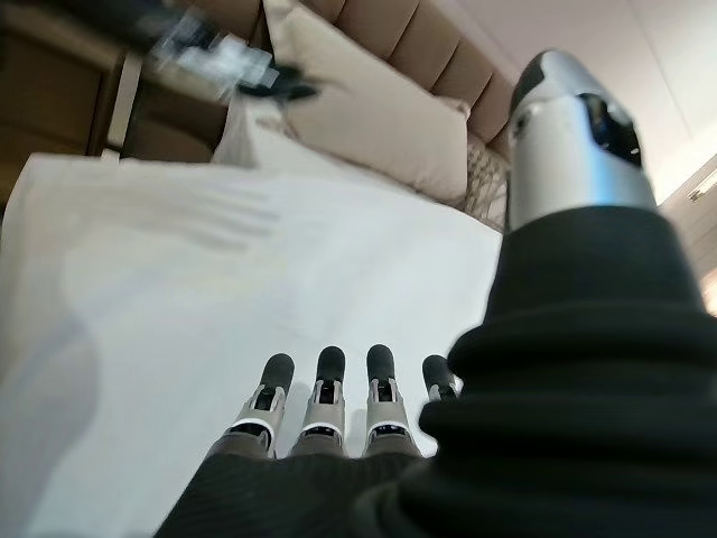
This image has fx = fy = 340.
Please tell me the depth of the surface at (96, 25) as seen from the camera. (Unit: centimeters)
Somewhere near 16.9 centimeters.
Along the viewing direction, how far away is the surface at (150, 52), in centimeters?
17.1 centimeters, roughly.
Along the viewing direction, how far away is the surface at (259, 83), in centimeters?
Maybe 20.5 centimeters.
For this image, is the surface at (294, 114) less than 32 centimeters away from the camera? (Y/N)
N
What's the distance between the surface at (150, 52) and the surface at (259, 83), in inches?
Just about 2.2 inches.
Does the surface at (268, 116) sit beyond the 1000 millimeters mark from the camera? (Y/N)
N
